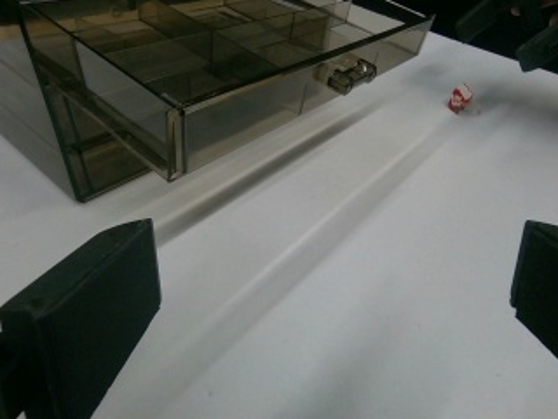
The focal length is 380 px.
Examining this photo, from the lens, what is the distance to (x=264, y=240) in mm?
219

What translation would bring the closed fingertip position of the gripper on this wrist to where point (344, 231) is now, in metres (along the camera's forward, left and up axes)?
(0.118, -0.024, -0.006)

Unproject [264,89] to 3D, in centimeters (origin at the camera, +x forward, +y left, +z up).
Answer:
(15.6, 0.6, 4.9)

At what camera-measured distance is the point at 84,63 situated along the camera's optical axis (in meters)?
0.159

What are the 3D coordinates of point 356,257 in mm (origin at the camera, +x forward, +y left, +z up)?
(217, -45, -28)

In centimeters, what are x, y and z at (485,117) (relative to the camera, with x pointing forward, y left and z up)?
(36.7, -20.8, 9.2)

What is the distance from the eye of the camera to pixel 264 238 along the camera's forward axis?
0.220 m

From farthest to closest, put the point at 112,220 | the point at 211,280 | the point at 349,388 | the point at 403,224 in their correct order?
the point at 403,224 → the point at 112,220 → the point at 211,280 → the point at 349,388

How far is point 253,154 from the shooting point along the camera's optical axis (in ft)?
0.912

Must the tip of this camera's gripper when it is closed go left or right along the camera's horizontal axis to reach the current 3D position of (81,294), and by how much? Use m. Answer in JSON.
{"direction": "left", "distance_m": 0.047}

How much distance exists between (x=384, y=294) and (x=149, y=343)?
0.387ft

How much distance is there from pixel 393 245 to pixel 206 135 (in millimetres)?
136

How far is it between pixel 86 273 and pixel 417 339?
6.46 inches

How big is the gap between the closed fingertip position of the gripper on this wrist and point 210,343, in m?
0.091

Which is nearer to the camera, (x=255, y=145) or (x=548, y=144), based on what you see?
(x=255, y=145)

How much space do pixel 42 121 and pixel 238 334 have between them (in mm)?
143

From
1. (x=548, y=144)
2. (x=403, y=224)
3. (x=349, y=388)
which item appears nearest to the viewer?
(x=349, y=388)

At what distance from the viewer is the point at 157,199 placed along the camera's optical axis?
233mm

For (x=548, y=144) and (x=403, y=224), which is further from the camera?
(x=548, y=144)

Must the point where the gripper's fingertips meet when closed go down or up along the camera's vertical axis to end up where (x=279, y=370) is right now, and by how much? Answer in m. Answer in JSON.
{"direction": "down", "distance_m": 0.063}

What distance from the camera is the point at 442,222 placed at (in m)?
0.246

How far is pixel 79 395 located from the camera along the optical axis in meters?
0.059

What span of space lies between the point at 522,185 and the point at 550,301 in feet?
0.846

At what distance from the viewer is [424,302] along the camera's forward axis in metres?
0.197

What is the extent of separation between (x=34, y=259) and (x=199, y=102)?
0.417 ft

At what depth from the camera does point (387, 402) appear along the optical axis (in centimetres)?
15.8

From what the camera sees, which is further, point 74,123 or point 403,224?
point 403,224
